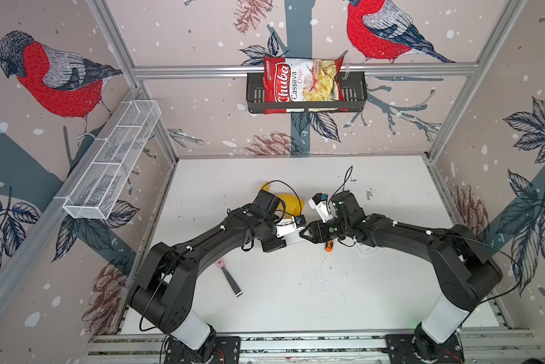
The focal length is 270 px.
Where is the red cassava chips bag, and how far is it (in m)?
(290, 83), 0.884 m
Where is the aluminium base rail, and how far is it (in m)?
(520, 346), 0.763 m
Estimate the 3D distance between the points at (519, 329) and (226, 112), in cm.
122.7
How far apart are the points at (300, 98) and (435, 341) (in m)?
0.759
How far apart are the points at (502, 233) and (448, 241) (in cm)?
51.5
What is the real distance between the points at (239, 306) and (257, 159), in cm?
63.5
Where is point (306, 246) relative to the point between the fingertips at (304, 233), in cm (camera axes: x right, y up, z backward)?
0.8, -5.8, -5.3
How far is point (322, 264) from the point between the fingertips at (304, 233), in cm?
12.3
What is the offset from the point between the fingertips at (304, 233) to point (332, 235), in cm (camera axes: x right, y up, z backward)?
7.5, 1.3, 9.8
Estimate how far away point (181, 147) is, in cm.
123.9
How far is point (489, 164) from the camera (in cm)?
91.9
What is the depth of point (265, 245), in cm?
80.1
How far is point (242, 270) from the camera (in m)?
0.899
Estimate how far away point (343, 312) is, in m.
0.822
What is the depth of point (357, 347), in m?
0.761
